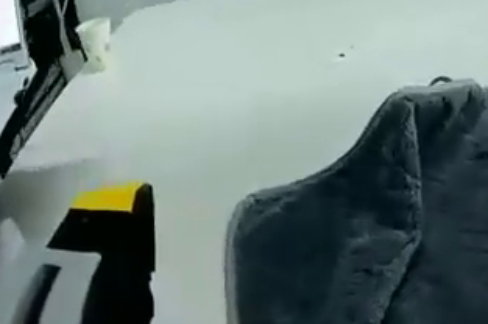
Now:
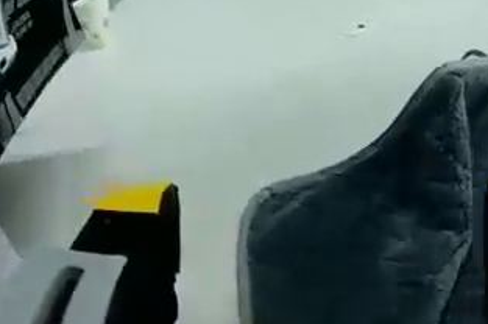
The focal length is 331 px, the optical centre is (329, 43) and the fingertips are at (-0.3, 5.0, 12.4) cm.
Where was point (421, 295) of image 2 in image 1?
[373, 281]
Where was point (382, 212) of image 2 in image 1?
[346, 214]
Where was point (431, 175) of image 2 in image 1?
[387, 184]
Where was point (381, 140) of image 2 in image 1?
[348, 155]
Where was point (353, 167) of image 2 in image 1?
[324, 178]
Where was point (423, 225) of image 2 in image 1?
[379, 224]
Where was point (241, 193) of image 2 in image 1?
[229, 200]
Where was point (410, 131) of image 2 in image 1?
[371, 147]
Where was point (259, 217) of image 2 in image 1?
[245, 219]
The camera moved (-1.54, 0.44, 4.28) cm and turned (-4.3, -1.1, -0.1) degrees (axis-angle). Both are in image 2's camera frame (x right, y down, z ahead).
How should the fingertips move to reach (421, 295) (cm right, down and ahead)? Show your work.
In image 1: (373, 281)
Lens distortion: too large to triangulate
Depth ≈ 13.1 cm
Right of the camera ≈ 4.8 cm
Down from the camera ≈ 13.2 cm
Offset = (right, down, depth) − fingertips = (4.8, 13.2, 13.1) − (-0.3, 5.0, 12.4) = (5.1, 8.2, 0.7) cm
Would closing now pinch that exact spot? no
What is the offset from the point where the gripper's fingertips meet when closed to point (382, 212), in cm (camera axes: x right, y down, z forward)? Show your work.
In image 1: (346, 214)
Lens distortion: too large to triangulate
Depth ≈ 18.6 cm
Right of the camera ≈ 3.3 cm
Down from the camera ≈ 10.6 cm
Offset = (right, down, depth) − fingertips = (3.3, 10.6, 18.6) − (-0.3, 5.0, 12.4) = (3.6, 5.6, 6.2) cm
Would closing now pinch that exact spot? no
